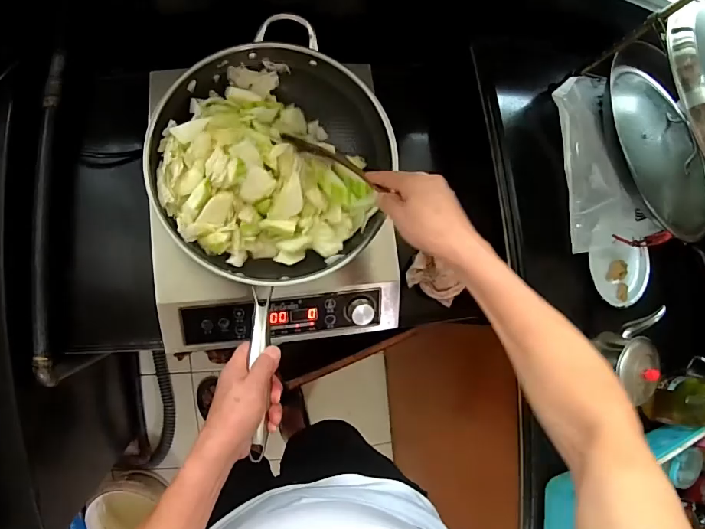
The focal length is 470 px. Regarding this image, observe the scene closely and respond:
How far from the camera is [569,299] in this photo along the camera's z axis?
939 mm

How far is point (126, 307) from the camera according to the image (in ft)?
3.417

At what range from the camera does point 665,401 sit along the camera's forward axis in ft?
2.354

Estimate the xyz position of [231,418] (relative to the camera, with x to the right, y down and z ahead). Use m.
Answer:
(-0.120, 0.156, 0.445)

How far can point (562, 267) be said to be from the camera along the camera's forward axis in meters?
0.918

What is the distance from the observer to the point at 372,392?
1.448 metres

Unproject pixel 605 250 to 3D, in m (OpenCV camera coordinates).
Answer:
(0.440, -0.019, 0.737)

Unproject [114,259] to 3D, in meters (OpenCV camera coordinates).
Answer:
(-0.560, -0.007, 1.010)

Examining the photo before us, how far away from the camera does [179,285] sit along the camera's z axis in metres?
0.612

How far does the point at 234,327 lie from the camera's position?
64.5 cm

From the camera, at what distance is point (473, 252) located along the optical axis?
446mm

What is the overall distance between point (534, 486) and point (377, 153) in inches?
23.52

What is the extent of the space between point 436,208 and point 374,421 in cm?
110.6

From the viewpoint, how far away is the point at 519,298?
420 millimetres
